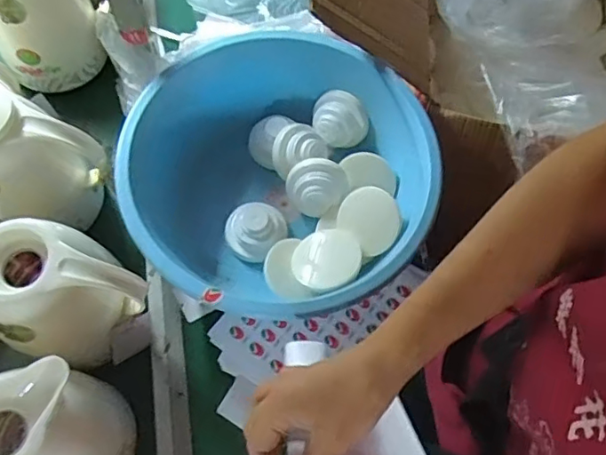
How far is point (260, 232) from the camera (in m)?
0.700
